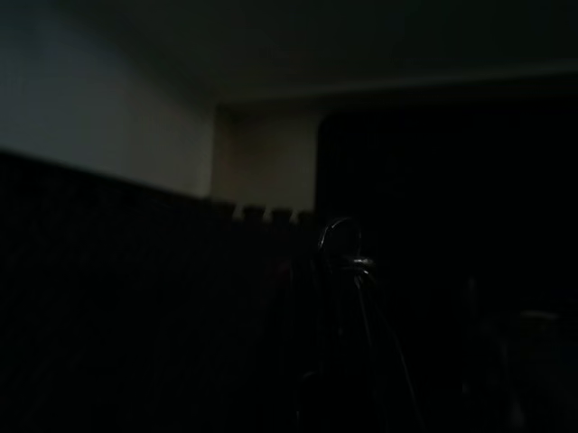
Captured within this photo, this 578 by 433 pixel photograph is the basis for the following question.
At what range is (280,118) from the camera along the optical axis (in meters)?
0.75

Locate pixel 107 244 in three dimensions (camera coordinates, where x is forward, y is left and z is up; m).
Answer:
(0.375, 0.191, -0.030)

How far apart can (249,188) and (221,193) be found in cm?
6.0

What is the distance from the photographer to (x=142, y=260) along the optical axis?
16.23 inches

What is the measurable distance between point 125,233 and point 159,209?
0.05 meters

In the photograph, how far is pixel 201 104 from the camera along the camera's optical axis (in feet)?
2.20

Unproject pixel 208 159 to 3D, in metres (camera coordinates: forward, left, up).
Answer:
(0.694, 0.159, 0.111)

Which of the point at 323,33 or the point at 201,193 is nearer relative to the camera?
the point at 323,33

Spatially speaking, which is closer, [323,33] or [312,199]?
[323,33]

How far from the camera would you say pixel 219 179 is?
0.73m

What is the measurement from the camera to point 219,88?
679 mm

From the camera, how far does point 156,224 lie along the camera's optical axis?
1.405ft

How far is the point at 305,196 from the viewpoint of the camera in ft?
2.35

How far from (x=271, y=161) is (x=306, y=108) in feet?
0.42

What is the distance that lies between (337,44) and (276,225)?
0.28m

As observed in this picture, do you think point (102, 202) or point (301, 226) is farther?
point (301, 226)

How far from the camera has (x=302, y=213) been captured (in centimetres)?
63.5
